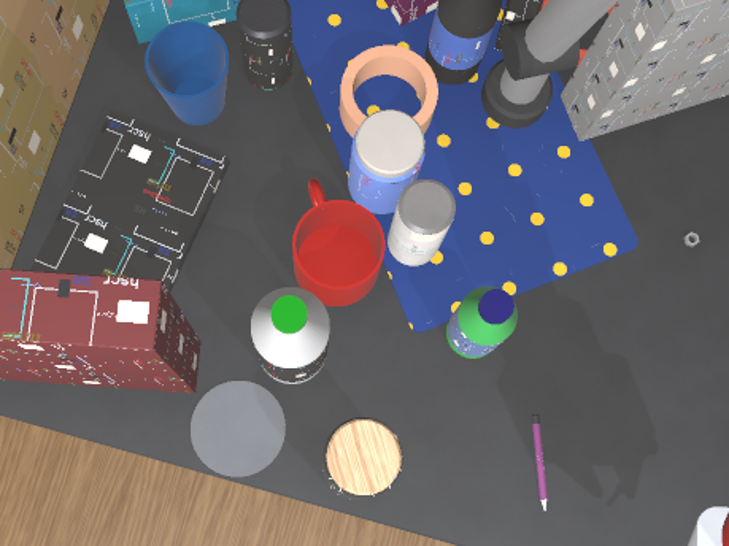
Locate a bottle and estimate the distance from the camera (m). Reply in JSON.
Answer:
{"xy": [466, 15], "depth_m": 0.965}

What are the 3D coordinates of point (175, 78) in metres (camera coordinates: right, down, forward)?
(-0.199, -0.205, 1.077)

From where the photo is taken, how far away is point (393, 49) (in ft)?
3.497

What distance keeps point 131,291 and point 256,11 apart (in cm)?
35.2

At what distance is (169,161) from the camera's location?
3.477 ft

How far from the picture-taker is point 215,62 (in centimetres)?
105.3

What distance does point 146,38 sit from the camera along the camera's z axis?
3.601 feet

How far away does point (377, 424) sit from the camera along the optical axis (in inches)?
34.93

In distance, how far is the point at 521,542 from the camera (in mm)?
1014

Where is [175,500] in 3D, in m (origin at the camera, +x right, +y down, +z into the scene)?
(-0.293, 0.352, 1.610)

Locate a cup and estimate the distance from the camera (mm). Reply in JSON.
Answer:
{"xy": [189, 70], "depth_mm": 1082}

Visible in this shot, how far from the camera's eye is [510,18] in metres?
1.062

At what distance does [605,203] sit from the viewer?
1.092 meters
